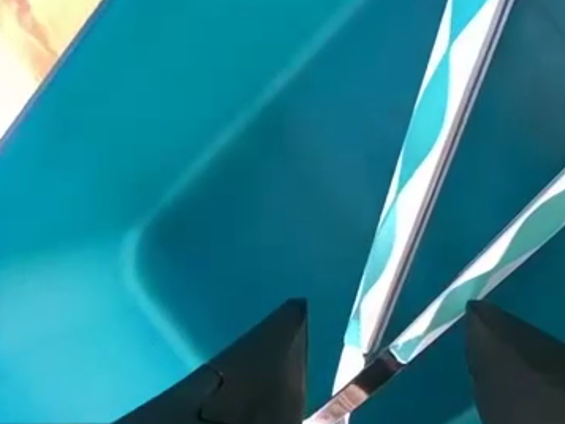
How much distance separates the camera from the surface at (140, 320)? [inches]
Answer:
Its depth is about 7 inches.
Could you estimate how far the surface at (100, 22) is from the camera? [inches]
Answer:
About 4 inches from the camera.
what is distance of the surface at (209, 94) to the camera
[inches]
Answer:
I'd say 5 inches.
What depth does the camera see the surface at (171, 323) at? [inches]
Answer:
Its depth is about 7 inches.
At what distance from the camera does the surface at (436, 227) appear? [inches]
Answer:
Somewhere near 5 inches.
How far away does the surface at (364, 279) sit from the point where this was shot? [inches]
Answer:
It's roughly 4 inches from the lens.
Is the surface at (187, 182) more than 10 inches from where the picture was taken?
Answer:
no
